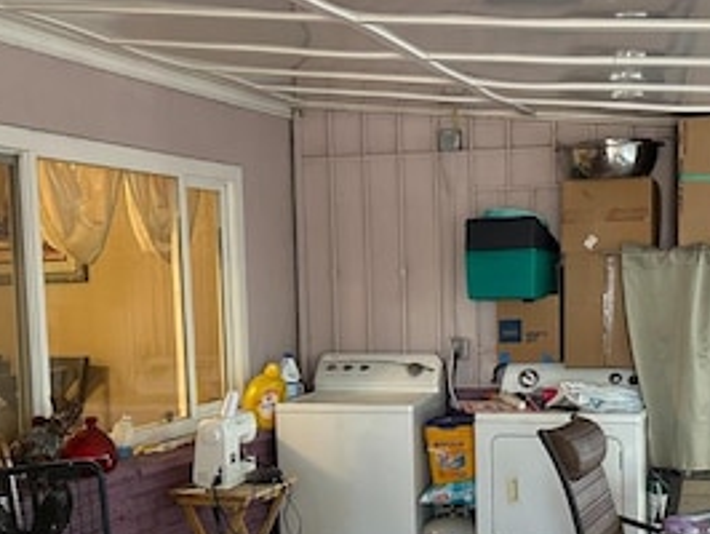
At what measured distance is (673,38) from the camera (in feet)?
11.0

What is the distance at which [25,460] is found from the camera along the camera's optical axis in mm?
3963

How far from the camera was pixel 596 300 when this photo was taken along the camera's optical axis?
555 centimetres

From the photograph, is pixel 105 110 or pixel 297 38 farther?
pixel 105 110

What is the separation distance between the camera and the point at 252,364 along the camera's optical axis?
19.1ft

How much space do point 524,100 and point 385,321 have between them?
5.08ft

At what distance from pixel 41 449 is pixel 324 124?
2793 mm

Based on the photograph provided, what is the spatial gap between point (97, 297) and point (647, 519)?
8.63 ft

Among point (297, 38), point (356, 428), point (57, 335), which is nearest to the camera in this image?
point (297, 38)

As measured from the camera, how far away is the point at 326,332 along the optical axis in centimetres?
627

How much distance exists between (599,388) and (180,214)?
6.95 feet

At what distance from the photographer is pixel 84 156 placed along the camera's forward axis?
463 cm

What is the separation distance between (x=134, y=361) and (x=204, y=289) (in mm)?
565

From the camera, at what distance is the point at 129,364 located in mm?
5221

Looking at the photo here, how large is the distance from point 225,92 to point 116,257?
1039 millimetres

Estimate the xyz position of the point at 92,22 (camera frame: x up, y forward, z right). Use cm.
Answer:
(81, 404, -87)

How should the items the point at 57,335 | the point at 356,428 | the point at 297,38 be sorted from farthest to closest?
the point at 356,428 → the point at 57,335 → the point at 297,38

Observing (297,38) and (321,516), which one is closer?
(297,38)

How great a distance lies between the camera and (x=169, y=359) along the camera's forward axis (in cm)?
542

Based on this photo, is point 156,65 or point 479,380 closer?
point 156,65

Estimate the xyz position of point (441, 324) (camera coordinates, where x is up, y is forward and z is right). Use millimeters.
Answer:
(-305, 6013, 458)

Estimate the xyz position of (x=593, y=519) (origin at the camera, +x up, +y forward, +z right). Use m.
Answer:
(-0.85, 3.77, 0.81)

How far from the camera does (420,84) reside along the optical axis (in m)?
4.88
